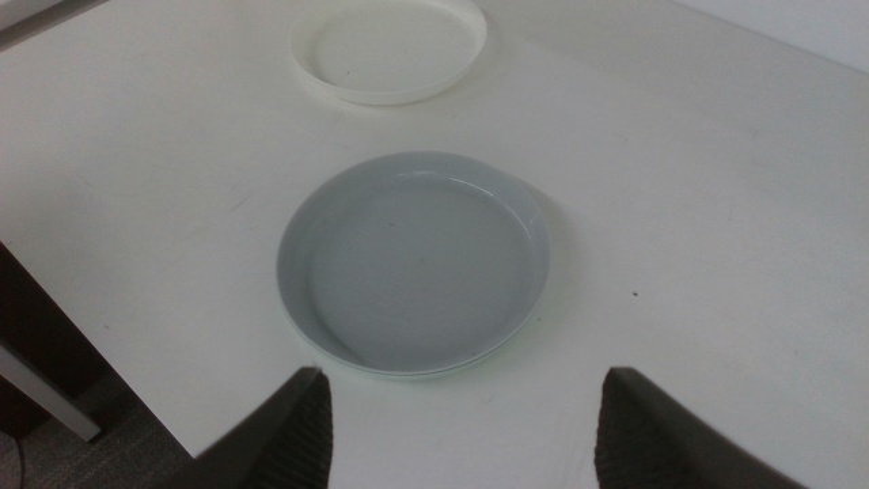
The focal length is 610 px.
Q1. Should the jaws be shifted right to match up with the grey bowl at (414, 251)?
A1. no

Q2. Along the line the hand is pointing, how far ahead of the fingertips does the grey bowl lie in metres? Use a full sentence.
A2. The grey bowl lies ahead of the gripper tips, along the gripper axis, by 0.303 metres.

